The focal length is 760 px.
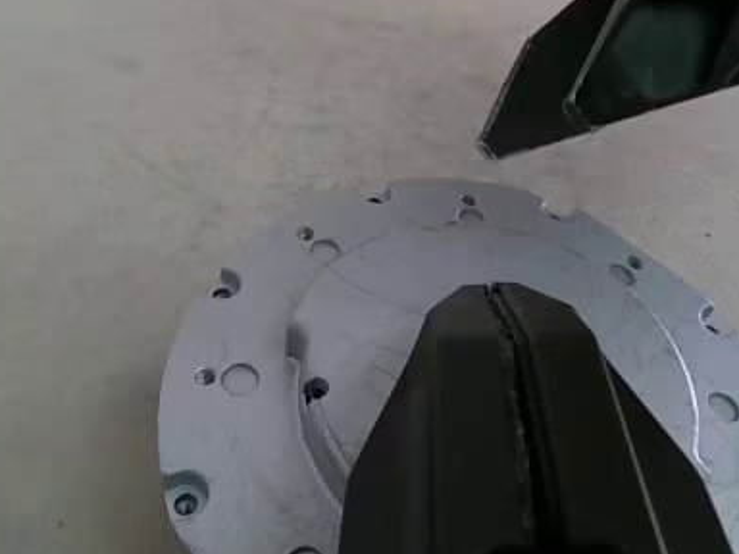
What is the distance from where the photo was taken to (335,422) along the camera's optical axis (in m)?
0.101

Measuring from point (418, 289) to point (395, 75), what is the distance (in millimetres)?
116

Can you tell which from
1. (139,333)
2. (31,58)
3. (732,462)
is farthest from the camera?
(31,58)

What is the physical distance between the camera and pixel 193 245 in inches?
6.44

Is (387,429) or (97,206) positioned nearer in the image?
(387,429)

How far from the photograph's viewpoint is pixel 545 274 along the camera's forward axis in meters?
0.128

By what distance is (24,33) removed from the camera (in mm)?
204

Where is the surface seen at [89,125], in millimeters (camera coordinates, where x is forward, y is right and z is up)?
(184, -67, 36)

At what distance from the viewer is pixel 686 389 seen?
11.3 centimetres

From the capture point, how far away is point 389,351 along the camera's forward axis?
4.40 inches

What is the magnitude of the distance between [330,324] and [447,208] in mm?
36

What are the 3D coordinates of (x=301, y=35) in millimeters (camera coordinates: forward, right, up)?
(228, -20, 73)

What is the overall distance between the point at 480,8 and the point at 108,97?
0.430 ft

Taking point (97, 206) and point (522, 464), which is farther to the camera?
point (97, 206)

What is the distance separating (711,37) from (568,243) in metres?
0.044

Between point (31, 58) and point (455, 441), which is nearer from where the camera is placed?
point (455, 441)

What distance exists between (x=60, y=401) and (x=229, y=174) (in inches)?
2.71

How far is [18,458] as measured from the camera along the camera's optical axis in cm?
12.6

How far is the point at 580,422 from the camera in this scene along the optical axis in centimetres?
6.3

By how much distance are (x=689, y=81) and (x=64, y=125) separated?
14.1 centimetres

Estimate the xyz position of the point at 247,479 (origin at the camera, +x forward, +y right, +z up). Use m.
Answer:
(0.097, -0.015, -0.025)

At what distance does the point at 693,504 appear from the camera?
0.061m

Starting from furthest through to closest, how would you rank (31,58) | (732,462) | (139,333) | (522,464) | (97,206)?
(31,58) > (97,206) > (139,333) > (732,462) > (522,464)
